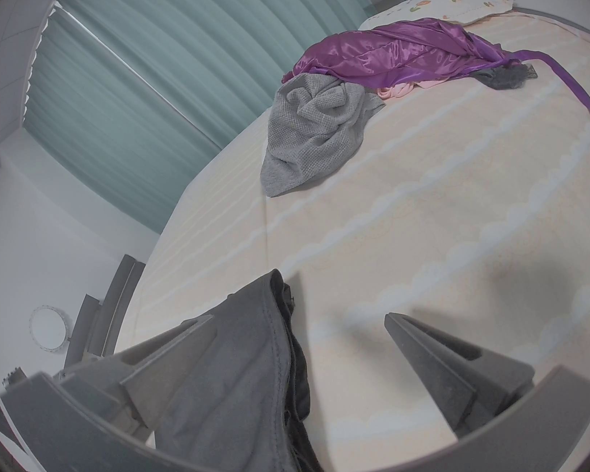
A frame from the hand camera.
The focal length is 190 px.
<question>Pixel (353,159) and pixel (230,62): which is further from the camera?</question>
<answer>Pixel (230,62)</answer>
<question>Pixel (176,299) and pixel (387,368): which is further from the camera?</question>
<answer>Pixel (176,299)</answer>
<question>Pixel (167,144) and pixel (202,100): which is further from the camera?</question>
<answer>Pixel (167,144)</answer>
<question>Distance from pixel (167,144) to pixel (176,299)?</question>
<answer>164.0 centimetres</answer>
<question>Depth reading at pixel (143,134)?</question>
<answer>125.2 centimetres</answer>
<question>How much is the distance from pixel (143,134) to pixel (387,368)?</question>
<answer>207.3 centimetres</answer>
